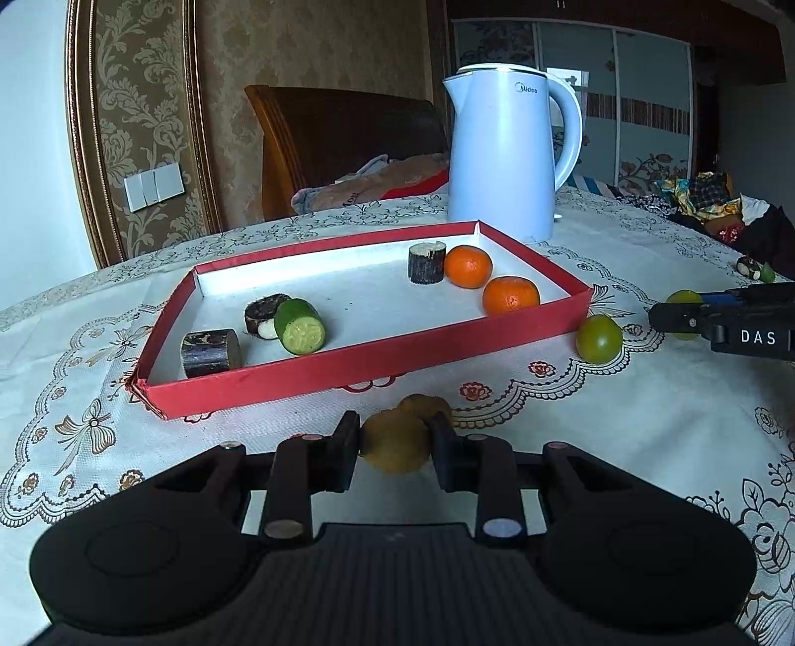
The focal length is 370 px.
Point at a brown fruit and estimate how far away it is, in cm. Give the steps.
Location: (395, 441)
Opposite edges: (395, 408), (395, 473)
Size in the image = 473 - 408 = 65 px
Actual size: about 2.6 cm
Distance from the camera = focal length * actual size / size in the image = 370 * 2.6 / 65 = 14.8 cm
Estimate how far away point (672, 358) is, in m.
0.223
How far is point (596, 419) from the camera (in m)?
0.187
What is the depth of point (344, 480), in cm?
10.5
